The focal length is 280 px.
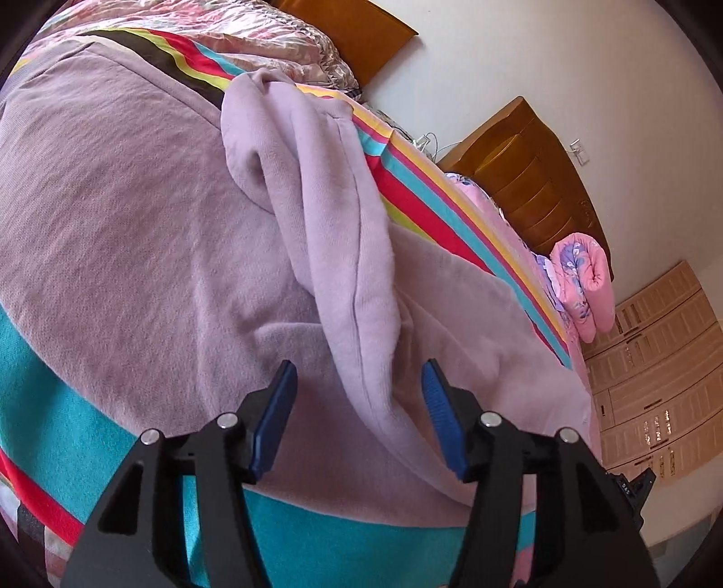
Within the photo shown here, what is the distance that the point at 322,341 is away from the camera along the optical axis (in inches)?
6.03

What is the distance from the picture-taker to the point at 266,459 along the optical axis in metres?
0.069

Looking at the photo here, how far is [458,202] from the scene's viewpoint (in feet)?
1.453

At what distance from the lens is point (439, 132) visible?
4.355 ft

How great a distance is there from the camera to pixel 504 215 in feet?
4.705

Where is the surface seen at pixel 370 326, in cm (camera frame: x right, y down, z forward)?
(0.4, 1.2, 11.6)

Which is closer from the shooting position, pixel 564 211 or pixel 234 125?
pixel 234 125

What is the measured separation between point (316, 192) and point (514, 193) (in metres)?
1.599

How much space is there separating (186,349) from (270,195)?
3.61 inches

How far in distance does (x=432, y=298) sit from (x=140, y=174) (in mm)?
227

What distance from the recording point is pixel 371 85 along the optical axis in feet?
3.851

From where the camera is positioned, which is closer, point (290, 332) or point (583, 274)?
point (290, 332)

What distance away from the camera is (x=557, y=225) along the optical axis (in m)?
1.429

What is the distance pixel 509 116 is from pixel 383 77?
68.7 centimetres

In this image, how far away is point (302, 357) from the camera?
14.0cm

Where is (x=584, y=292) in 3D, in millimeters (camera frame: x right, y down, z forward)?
(1283, -34, 1226)

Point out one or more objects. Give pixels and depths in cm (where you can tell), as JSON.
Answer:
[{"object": "striped blanket", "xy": [35, 375]}, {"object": "shiny quilt", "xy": [253, 27]}, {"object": "rolled pink quilt", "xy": [583, 281], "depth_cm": 122.3}]

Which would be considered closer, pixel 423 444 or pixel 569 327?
pixel 423 444
